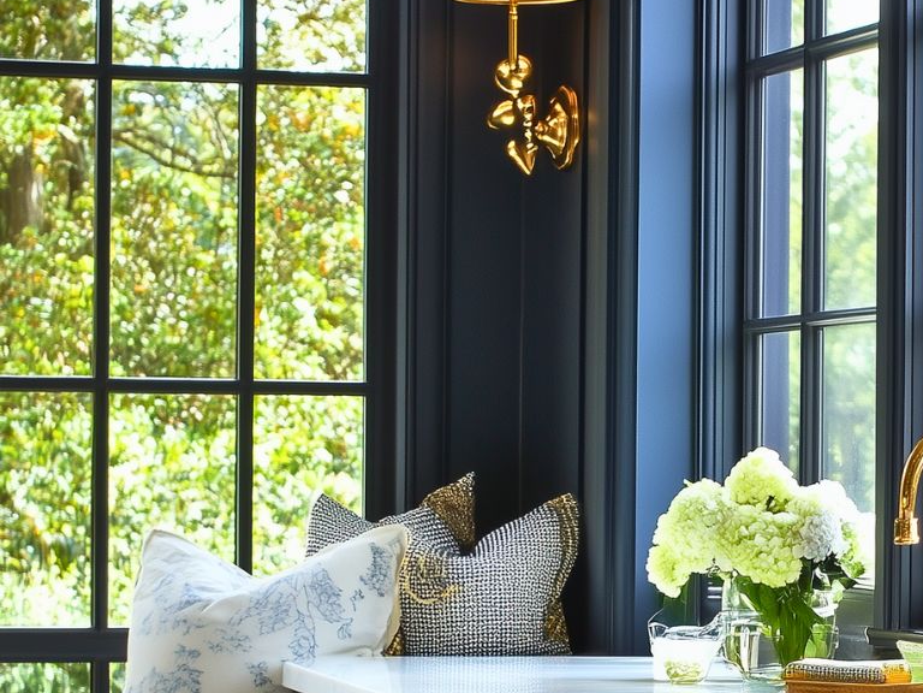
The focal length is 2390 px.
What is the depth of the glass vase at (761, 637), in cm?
335.2
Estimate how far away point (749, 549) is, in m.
3.285
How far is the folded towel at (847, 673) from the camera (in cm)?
310.2
